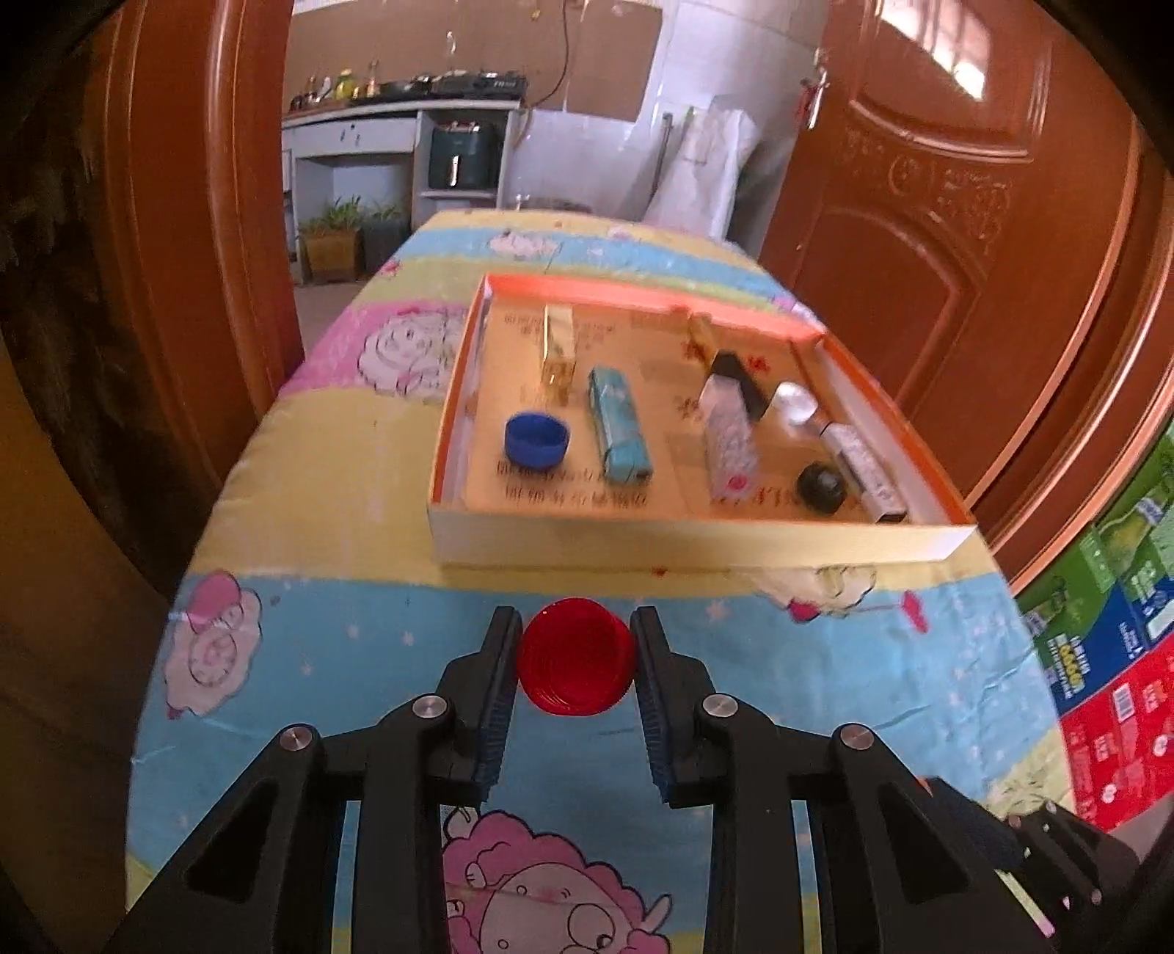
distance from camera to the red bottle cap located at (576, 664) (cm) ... 10.8
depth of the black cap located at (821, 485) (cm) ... 22.2
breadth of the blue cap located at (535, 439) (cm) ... 2.9
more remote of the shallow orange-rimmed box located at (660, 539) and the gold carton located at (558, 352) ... gold carton
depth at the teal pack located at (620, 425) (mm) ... 222
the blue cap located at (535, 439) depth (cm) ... 20.9
